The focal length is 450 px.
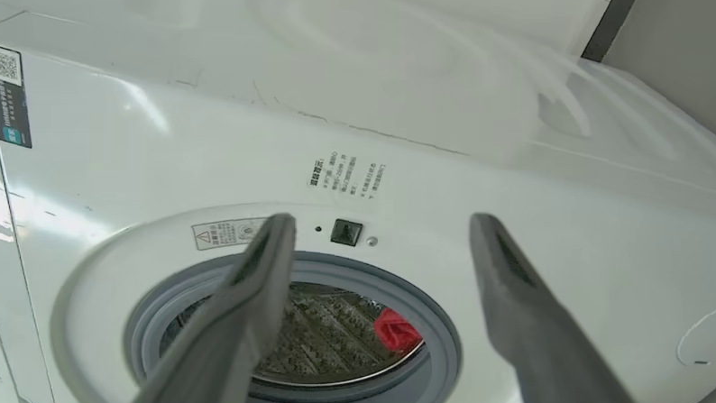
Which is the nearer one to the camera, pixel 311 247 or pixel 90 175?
pixel 90 175

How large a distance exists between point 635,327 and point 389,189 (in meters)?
0.28

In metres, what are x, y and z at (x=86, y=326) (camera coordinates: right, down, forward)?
(-0.256, 0.118, 0.424)

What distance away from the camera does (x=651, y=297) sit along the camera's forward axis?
37.9 cm

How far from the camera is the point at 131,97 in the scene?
274 mm

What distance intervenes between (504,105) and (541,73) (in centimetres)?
22.1

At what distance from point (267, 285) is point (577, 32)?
3.034 ft

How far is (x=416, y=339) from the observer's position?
2.018ft

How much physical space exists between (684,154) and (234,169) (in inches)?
18.15

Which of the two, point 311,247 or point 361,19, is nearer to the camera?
point 311,247

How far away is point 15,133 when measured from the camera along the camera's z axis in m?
0.29

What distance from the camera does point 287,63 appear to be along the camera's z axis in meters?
0.34

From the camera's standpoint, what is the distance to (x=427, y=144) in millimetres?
297

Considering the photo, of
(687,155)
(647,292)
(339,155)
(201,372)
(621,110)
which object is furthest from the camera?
(621,110)

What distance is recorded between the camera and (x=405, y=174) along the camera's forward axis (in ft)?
1.00

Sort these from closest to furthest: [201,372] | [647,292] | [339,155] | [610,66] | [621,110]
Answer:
[201,372] < [339,155] < [647,292] < [621,110] < [610,66]

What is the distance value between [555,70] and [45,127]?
60.6cm

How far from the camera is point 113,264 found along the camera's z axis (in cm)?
37.7

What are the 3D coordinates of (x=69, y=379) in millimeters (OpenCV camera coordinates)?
(-297, 183, 461)

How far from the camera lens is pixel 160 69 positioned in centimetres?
27.8

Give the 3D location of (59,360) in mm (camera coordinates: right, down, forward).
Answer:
(-292, 155, 439)

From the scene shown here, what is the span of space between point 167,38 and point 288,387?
1.609 feet

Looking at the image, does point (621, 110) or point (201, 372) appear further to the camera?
point (621, 110)
